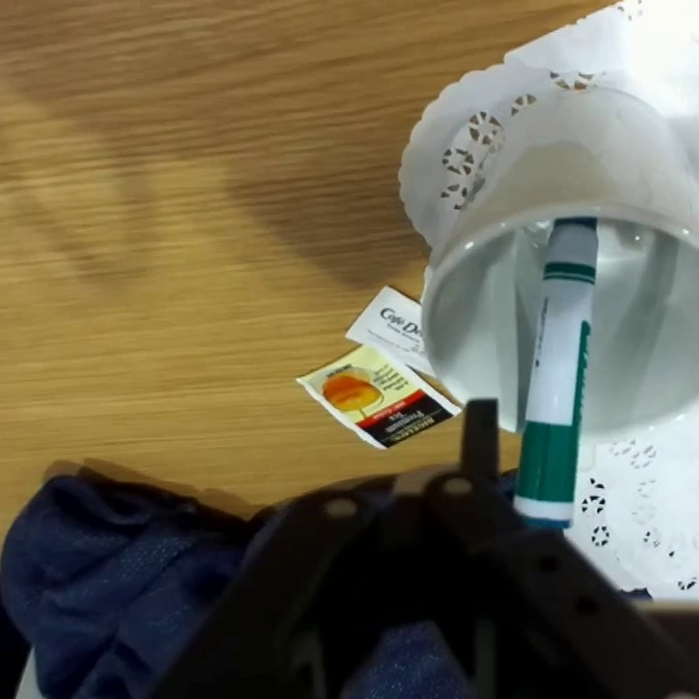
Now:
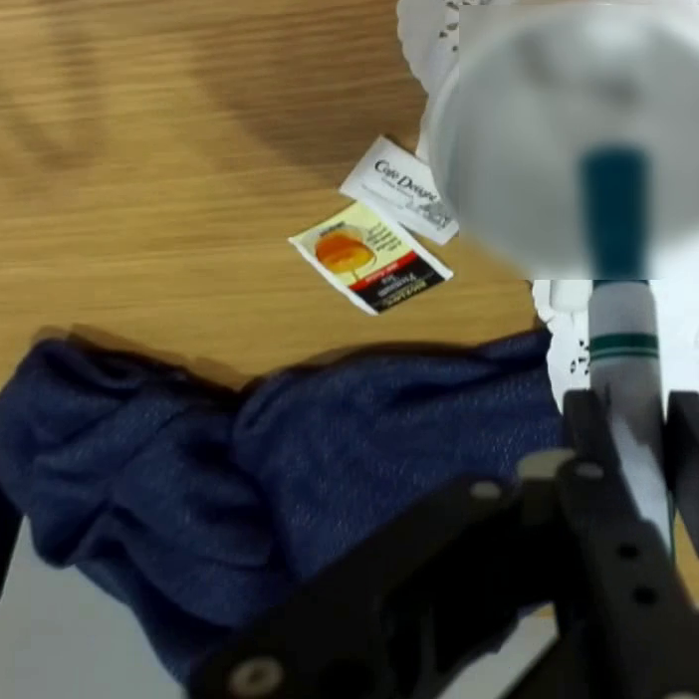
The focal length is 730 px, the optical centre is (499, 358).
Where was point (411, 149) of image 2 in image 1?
[416, 298]
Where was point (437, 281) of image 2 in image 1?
[445, 417]
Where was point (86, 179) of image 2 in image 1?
[100, 327]
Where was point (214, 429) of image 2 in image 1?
[221, 563]
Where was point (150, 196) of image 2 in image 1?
[162, 342]
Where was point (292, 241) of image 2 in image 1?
[300, 381]
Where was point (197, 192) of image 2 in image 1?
[208, 338]
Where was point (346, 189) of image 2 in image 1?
[352, 334]
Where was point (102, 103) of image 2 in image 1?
[116, 259]
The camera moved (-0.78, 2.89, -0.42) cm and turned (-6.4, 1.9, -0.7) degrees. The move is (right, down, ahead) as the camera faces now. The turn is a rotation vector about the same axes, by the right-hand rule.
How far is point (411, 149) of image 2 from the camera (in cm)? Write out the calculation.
Match in image 1: (416, 298)
Lens distortion: small
Corrected for the turn = (416, 298) rotated by (6.4, -1.9, 0.7) degrees = (391, 213)
Shift in y = 213 − 149 = 64 px
Pixels from centre = 213 − 358 = -145 px
Depth = (focal length × move down − pixels from centre × move ahead) ÷ shift = (730 × 2.89 − (-145) × (-0.42)) ÷ 64 = (2109.7 − 60.9) ÷ 64 = 2048.8 ÷ 64 = 32.0 cm
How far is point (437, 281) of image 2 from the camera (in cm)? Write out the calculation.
Match in image 1: (445, 417)
Lens distortion: small
Corrected for the turn = (445, 417) rotated by (6.4, -1.9, 0.7) degrees = (421, 335)
Shift in y = 335 − 281 = 54 px
Pixels from centre = 335 − 358 = -23 px
Depth = (focal length × move down − pixels from centre × move ahead) ÷ shift = (730 × 2.89 − (-23) × (-0.42)) ÷ 54 = (2109.7 − 9.66) ÷ 54 = 2100.04 ÷ 54 = 38.9 cm
